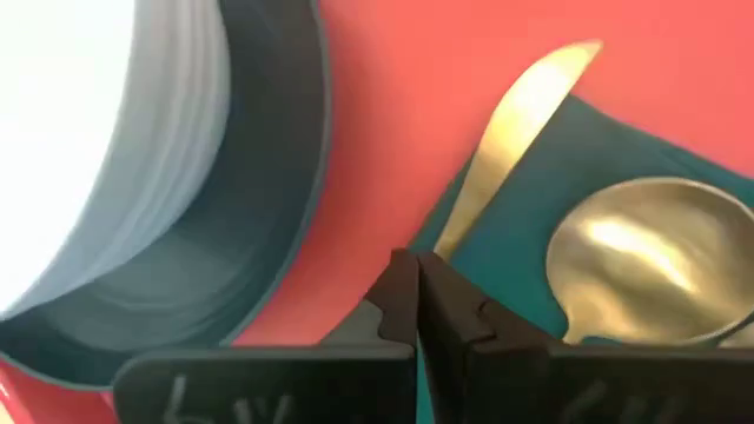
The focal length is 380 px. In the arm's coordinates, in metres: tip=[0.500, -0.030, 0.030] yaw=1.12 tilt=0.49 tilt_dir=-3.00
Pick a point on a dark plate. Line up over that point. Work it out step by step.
Dark plate: at (273, 177)
Spot straight below the gripper: (428, 268)
Gap right in the picture ≈ -0.061 m
Gap up in the picture ≈ 0.034 m
Picture right, in the arm's axes = (cos(yaw), sin(yaw)) = (cos(1.12), sin(1.12)) = (0.436, 0.900)
Picture up, in the arm's axes = (-sin(yaw), cos(yaw)) = (-0.900, 0.436)
Move = gap right × picture right + gap up × picture up = -0.061 × (0.436, 0.900) + 0.034 × (-0.900, 0.436) = (-0.057, -0.040) m
Goal = tip + move = (0.500, -0.030) + (-0.057, -0.040) = (0.443, -0.070) m
Distance to move = √((-0.057)² + (-0.040)²) = 0.070 m
Lined up before moving (within 0.02 m)? 0.070 ≥ 0.02, so no
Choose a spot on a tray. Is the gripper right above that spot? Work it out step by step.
Tray: at (411, 95)
Spot straight below the gripper: (428, 268)
Gap right in the picture ≈ -0.006 m
Gap up in the picture ≈ 0.063 m
Picture right, in the arm's axes = (cos(yaw), sin(yaw)) = (cos(1.12), sin(1.12)) = (0.436, 0.900)
Picture up, in the arm's axes = (-sin(yaw), cos(yaw)) = (-0.900, 0.436)
Move = gap right × picture right + gap up × picture up = -0.006 × (0.436, 0.900) + 0.063 × (-0.900, 0.436) = (-0.059, 0.022) m
Goal = tip + move = (0.500, -0.030) + (-0.059, 0.022) = (0.441, -0.008) m
Distance to move = √((-0.059)² + 0.022²) = 0.063 m
Lined up (within 0.02 m)? 0.063 ≥ 0.02, so no
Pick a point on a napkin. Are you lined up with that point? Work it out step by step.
Napkin: at (517, 277)
Spot straight below the gripper: (428, 268)
Gap right in the picture ≈ 0.029 m
Gap up in the picture ≈ -0.003 m
Picture right, in the arm's axes = (cos(yaw), sin(yaw)) = (cos(1.12), sin(1.12)) = (0.436, 0.900)
Picture up, in the arm's axes = (-sin(yaw), cos(yaw)) = (-0.900, 0.436)
Move = gap right × picture right + gap up × picture up = 0.029 × (0.436, 0.900) + (-0.003) × (-0.900, 0.436) = (0.015, 0.025) m
Goal = tip + move = (0.500, -0.030) + (0.015, 0.025) = (0.515, -0.005) m
Distance to move = √(0.015² + 0.025²) = 0.029 m
Lined up (within 0.02 m)? 0.029 ≥ 0.02, so no
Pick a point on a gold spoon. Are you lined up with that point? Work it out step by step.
Gold spoon: at (642, 259)
Spot straight below the gripper: (428, 268)
Gap right in the picture ≈ 0.065 m
Gap up in the picture ≈ 0.005 m
Picture right, in the arm's axes = (cos(yaw), sin(yaw)) = (cos(1.12), sin(1.12)) = (0.436, 0.900)
Picture up, in the arm's axes = (-sin(yaw), cos(yaw)) = (-0.900, 0.436)
Move = gap right × picture right + gap up × picture up = 0.065 × (0.436, 0.900) + 0.005 × (-0.900, 0.436) = (0.024, 0.061) m
Goal = tip + move = (0.500, -0.030) + (0.024, 0.061) = (0.524, 0.031) m
Distance to move = √(0.024² + 0.061²) = 0.066 m
Lined up (within 0.02 m)? 0.066 ≥ 0.02, so no
